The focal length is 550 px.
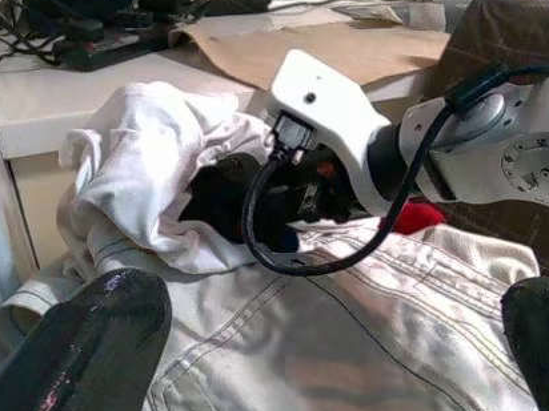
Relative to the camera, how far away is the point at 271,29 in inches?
35.73

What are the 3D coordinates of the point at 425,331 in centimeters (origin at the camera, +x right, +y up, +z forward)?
(8.9, -7.5, 31.1)

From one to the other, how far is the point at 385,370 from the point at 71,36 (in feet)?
2.143

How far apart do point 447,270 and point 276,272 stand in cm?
12.0

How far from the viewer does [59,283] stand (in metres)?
0.326

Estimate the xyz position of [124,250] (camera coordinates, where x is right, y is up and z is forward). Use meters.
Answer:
(-0.088, -0.027, 0.320)

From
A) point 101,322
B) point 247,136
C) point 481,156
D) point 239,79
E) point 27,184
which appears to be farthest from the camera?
point 239,79

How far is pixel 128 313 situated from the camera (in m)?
0.083

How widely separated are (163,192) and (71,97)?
14.28 inches

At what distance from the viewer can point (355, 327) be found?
31.0 cm

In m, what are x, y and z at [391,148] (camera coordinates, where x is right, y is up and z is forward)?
(0.069, 0.033, 0.320)

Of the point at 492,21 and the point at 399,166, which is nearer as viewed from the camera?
the point at 399,166

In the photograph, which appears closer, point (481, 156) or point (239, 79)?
point (481, 156)

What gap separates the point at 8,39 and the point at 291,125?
665 mm

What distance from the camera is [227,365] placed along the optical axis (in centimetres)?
29.0

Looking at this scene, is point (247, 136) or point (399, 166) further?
point (247, 136)

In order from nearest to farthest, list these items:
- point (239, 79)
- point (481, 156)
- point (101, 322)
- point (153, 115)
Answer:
point (101, 322) → point (481, 156) → point (153, 115) → point (239, 79)

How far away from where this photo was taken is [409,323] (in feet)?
1.027

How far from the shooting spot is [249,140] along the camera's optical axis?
41.7cm

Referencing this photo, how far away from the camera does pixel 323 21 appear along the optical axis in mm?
992

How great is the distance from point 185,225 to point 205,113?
105 millimetres

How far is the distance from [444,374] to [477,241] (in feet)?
0.429

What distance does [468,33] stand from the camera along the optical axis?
67.2cm
